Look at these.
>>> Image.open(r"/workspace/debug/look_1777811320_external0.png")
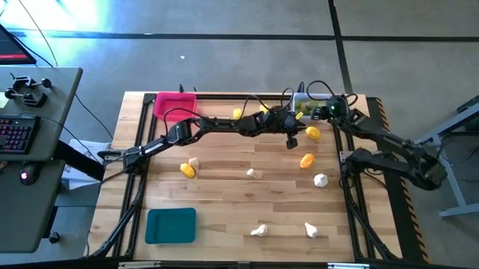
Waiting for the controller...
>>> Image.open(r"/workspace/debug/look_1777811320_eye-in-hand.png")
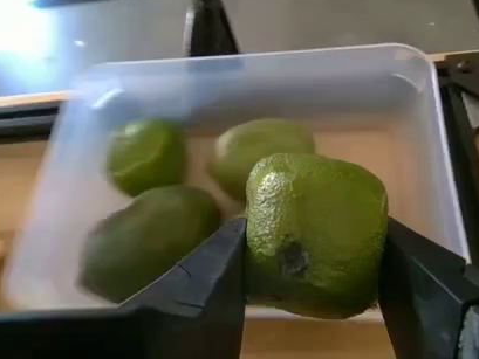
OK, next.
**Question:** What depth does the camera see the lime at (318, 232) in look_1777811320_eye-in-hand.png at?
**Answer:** 87 mm

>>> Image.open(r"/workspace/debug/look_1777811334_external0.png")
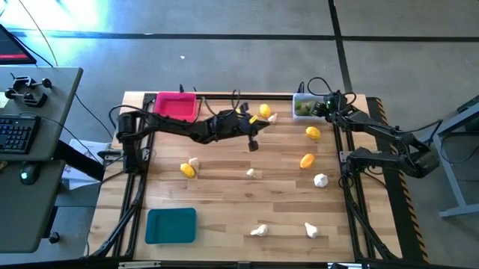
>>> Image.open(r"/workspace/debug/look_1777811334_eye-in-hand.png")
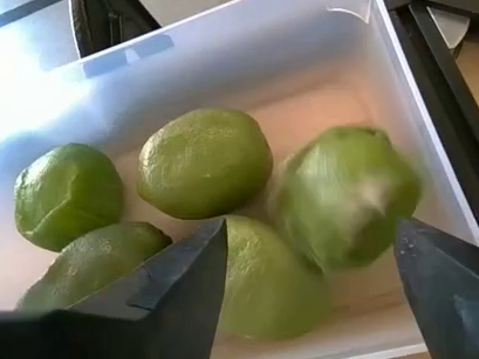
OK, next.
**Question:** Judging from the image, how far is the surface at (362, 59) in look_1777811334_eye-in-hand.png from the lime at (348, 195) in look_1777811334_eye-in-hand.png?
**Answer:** 72 mm

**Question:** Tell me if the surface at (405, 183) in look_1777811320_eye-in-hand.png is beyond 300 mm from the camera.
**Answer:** no

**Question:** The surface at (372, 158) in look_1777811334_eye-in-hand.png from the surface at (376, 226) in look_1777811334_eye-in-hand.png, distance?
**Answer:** 23 mm

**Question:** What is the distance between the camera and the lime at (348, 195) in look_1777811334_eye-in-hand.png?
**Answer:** 121 mm

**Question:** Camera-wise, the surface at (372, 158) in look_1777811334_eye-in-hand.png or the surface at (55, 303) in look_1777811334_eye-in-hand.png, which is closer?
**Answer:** the surface at (372, 158) in look_1777811334_eye-in-hand.png

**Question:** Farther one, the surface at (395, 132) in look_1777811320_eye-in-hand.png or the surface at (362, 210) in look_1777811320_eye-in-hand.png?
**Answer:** the surface at (395, 132) in look_1777811320_eye-in-hand.png

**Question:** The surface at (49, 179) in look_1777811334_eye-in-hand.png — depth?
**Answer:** 181 mm

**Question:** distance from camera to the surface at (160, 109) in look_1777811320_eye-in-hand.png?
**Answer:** 238 mm

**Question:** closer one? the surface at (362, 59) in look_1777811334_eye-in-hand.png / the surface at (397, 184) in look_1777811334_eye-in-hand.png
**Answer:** the surface at (397, 184) in look_1777811334_eye-in-hand.png

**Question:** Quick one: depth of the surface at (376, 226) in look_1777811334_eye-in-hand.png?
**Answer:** 121 mm

